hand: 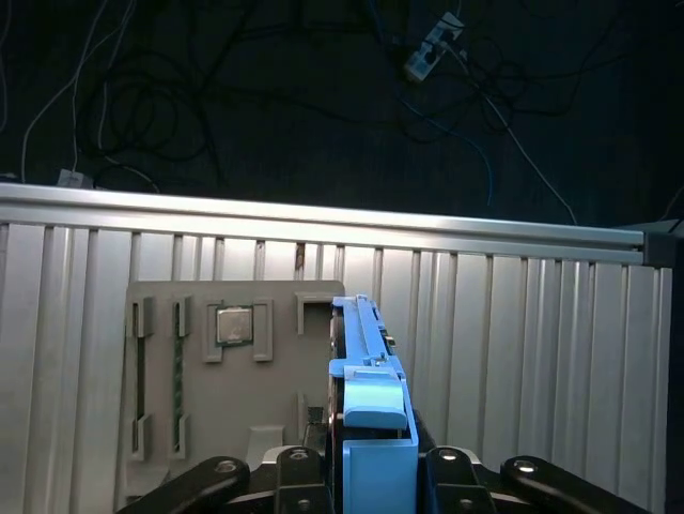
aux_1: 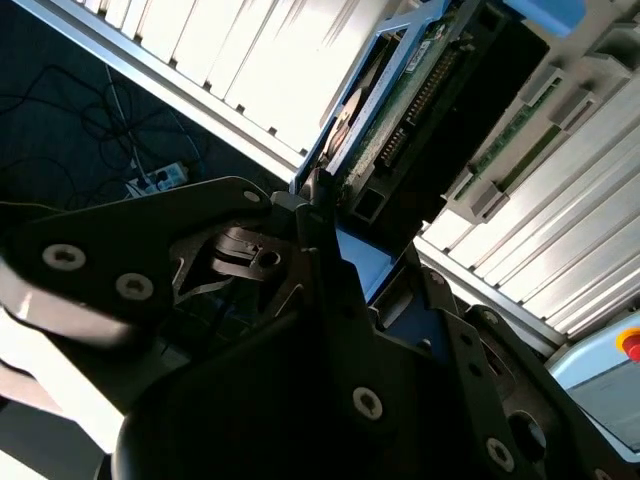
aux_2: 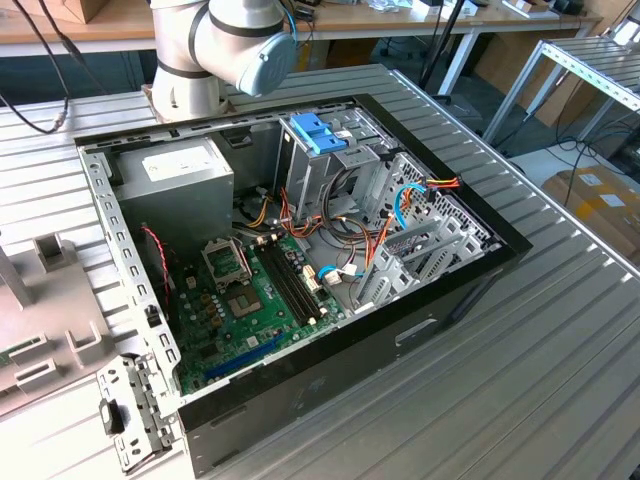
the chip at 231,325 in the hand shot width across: 34 mm
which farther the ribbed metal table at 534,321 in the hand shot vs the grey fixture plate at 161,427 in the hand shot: the ribbed metal table
